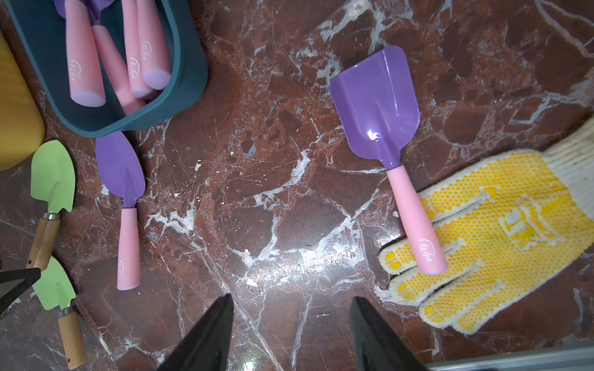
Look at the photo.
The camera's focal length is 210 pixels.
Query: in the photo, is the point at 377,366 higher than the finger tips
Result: No.
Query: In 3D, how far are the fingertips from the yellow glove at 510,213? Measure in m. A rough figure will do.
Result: approx 0.23 metres
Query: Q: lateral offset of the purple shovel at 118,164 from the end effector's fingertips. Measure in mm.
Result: My estimate is 237 millimetres left.
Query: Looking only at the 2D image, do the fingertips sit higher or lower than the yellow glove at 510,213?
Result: In the 2D image, the fingertips appear lower than the yellow glove at 510,213.
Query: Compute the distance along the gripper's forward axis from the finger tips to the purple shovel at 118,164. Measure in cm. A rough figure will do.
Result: Approximately 20 centimetres.
